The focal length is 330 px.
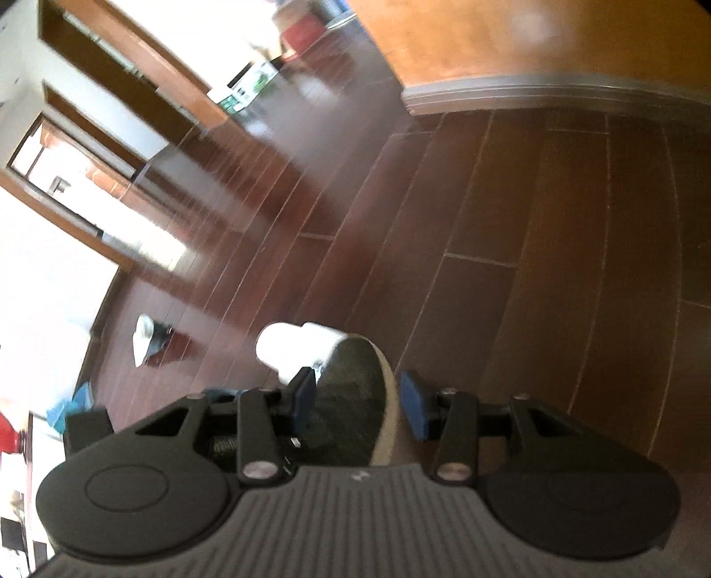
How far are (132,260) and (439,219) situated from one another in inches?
64.55

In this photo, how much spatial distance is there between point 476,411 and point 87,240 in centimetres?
184.7

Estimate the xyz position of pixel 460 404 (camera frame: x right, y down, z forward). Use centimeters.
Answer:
(2.9, 3.0, 8.3)

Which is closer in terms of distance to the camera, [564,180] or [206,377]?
[564,180]

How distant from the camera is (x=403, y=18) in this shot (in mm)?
464

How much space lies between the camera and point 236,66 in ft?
5.107

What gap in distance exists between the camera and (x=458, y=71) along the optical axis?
0.549 metres

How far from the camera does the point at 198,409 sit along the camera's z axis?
7.5cm

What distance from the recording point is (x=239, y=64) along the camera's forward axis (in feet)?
5.142

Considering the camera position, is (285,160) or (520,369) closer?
(520,369)

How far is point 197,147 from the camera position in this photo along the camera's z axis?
5.763 ft

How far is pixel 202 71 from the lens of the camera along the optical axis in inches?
57.08

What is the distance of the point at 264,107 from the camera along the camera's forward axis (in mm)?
1368

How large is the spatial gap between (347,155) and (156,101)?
2408mm

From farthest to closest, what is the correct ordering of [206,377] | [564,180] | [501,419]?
[206,377] → [564,180] → [501,419]

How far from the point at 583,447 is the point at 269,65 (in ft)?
7.135

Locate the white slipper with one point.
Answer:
(298, 351)

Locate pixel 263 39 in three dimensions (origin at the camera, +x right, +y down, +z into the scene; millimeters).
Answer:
(-568, -1569, 1510)
